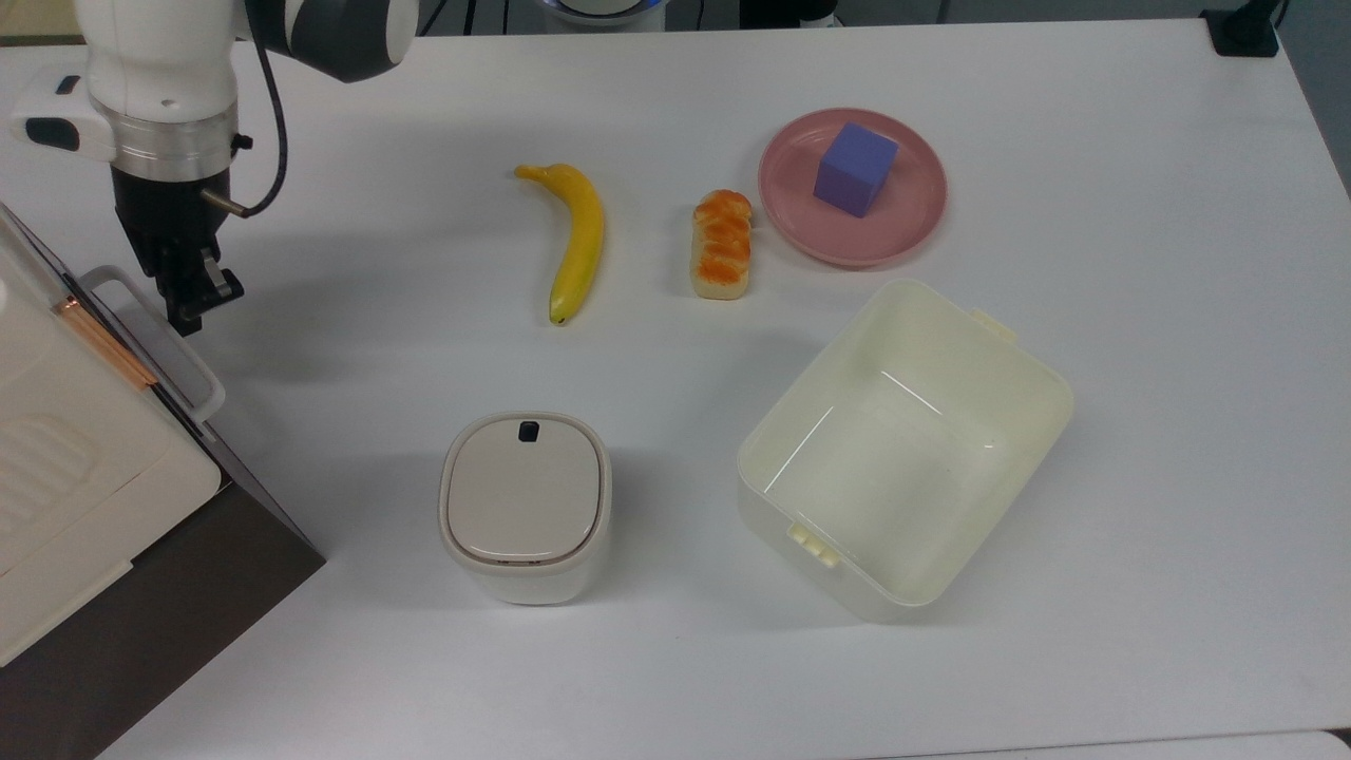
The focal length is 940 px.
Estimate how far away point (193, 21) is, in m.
0.545
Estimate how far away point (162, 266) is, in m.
0.697
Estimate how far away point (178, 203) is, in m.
0.636
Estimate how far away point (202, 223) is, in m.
0.658
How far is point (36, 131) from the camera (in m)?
0.590
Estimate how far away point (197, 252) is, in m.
0.672
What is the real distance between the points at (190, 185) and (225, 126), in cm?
5.3
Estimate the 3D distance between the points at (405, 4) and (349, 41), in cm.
4.6
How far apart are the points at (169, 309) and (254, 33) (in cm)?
24.4
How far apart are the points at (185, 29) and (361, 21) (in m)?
0.105
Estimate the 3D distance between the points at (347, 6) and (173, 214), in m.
0.188
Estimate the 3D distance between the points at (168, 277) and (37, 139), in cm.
13.1
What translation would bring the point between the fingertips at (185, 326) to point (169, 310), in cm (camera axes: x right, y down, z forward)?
-0.1, -1.1, -2.3
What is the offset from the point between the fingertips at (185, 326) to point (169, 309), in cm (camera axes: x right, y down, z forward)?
0.0, -1.2, -2.4
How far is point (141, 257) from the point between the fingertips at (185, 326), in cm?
6.7
